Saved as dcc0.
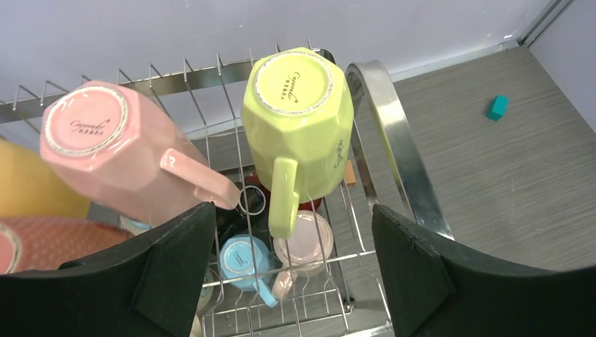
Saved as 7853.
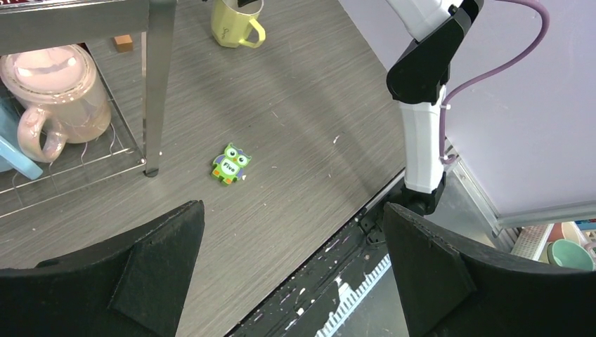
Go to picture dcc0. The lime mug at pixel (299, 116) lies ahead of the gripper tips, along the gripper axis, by 2.0 in.
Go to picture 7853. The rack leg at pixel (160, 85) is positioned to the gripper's left.
